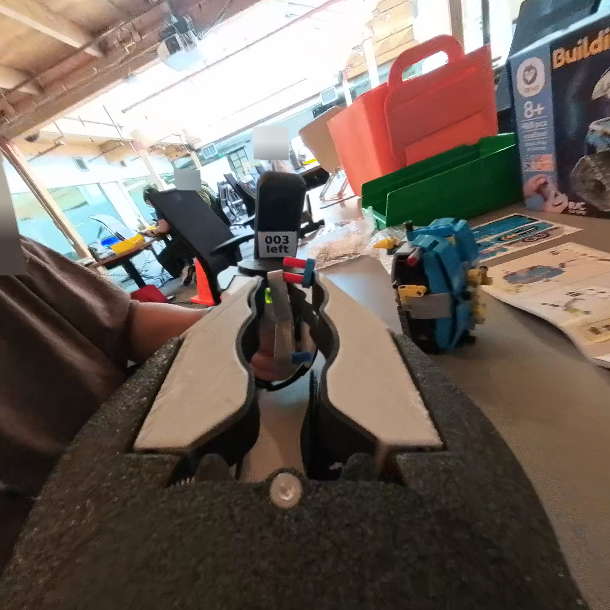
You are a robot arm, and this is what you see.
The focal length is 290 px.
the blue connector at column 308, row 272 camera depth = 138 millimetres.
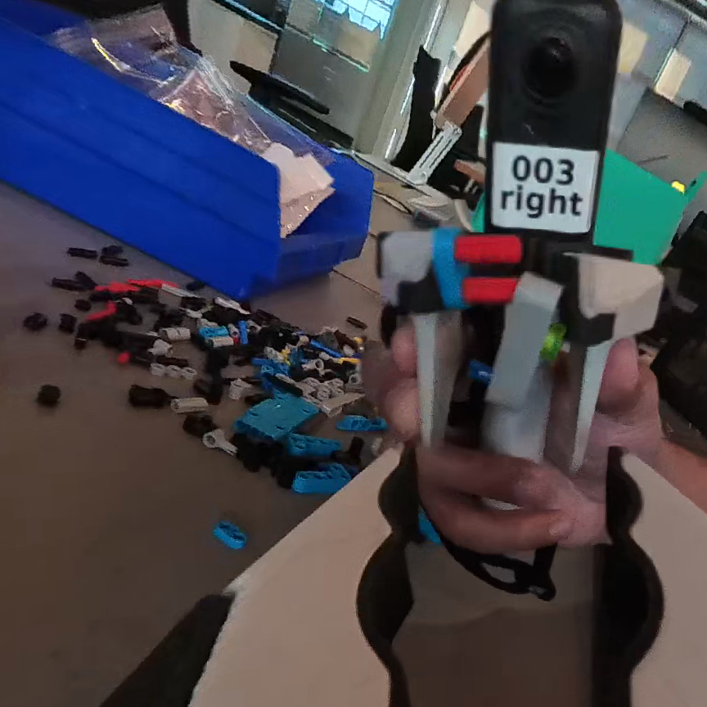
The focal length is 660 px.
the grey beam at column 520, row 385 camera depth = 132 millimetres.
